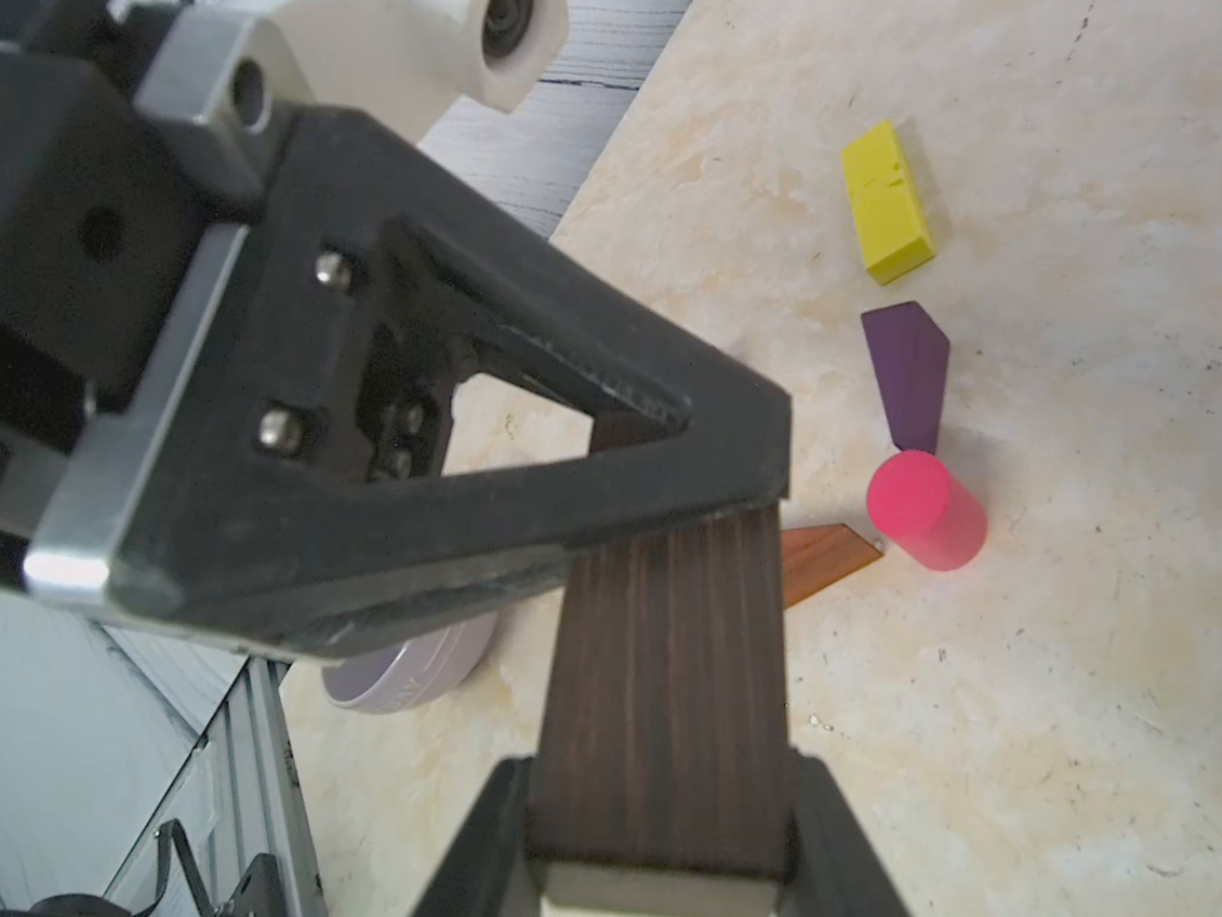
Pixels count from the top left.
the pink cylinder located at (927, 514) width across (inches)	1.1
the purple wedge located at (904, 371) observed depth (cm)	27.1
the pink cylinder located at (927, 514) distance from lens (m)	0.234
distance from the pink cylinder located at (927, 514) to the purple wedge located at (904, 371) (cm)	5.6
